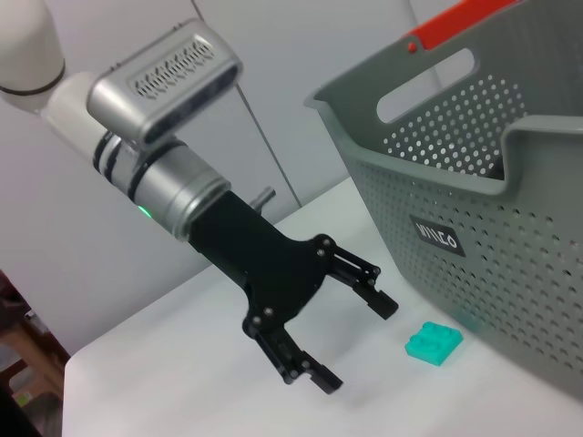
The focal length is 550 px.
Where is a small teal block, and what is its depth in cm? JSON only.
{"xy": [434, 344], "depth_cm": 41.1}
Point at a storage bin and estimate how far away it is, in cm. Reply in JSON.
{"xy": [510, 228], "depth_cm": 27.4}
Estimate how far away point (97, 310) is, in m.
0.752
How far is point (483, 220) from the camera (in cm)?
29.1
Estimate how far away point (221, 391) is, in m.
0.500
